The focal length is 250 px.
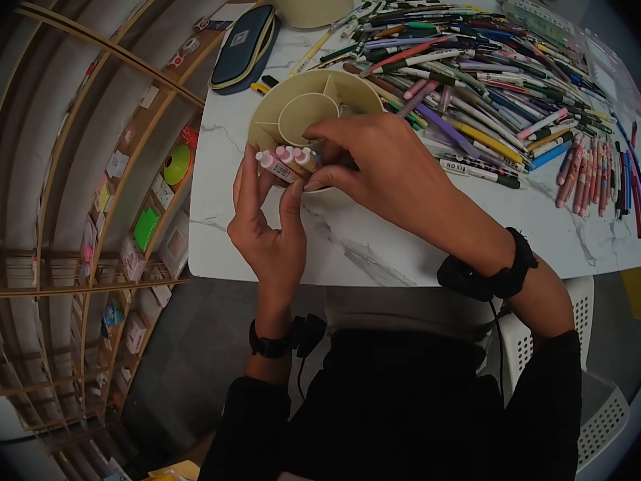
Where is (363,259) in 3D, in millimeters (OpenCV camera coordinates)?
(54, 24, 304)

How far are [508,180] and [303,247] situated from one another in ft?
0.886

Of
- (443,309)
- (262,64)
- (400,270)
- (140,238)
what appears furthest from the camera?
(140,238)

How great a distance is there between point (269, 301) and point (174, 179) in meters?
0.897

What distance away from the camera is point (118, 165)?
583 mm

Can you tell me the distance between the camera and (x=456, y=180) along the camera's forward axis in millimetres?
275

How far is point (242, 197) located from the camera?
0.634ft

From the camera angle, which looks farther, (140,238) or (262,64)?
(140,238)

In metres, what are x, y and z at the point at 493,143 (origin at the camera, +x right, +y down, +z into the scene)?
(0.221, -0.123, 0.238)

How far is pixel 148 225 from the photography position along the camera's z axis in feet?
2.984

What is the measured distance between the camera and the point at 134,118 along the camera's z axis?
62.4 cm

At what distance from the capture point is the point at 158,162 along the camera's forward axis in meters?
0.903

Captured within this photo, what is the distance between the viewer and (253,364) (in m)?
0.295

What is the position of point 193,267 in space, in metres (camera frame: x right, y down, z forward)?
(-0.221, 0.048, 0.390)

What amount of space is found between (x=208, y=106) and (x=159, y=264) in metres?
1.230

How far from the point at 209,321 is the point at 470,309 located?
1364 mm

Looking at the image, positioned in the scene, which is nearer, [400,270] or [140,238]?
[400,270]

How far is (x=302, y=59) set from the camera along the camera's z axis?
0.336 m

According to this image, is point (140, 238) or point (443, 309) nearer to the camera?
point (443, 309)

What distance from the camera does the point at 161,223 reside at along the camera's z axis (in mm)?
885

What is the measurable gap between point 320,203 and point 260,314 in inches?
6.33

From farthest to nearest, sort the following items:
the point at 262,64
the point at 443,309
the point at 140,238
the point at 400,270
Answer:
the point at 140,238 > the point at 443,309 > the point at 262,64 > the point at 400,270

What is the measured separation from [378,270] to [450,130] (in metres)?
0.201
